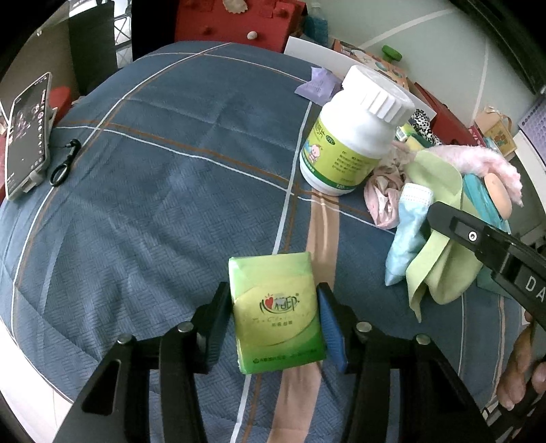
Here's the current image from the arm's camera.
checking depth order, pixel [212, 340] or pixel [127, 103] nearer the camera?

pixel [212, 340]

how far away is pixel [298, 125] from the camera in this shot

19.6 cm

Distance, pixel [127, 103] to pixel [284, 136]?

17.8 cm

Tell me the distance between pixel [224, 384] and pixel [306, 151].

17.3 cm

Estimate how far from the lens pixel [224, 384] is.

9.6 cm

